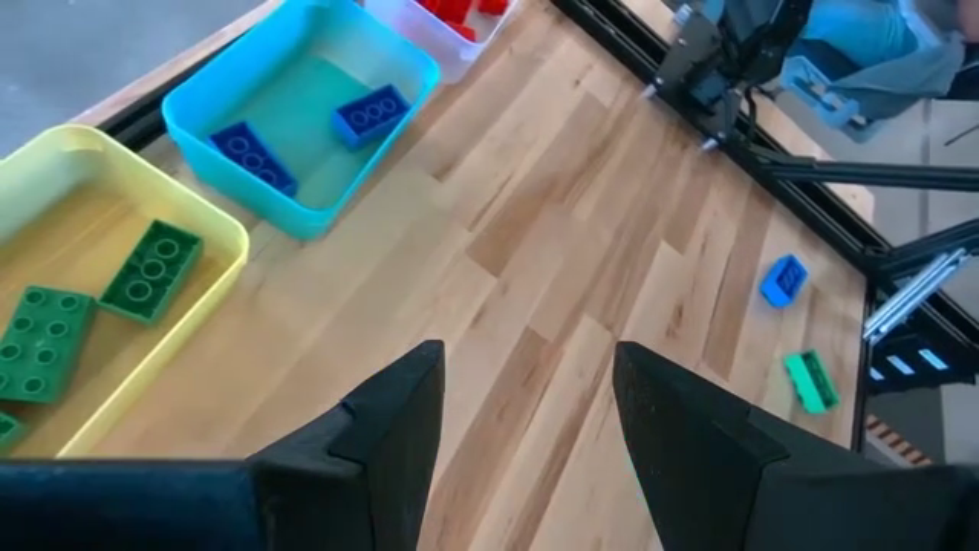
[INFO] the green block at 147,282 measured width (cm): 3.7
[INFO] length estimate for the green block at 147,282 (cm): 6.4
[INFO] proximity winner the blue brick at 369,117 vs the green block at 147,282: green block
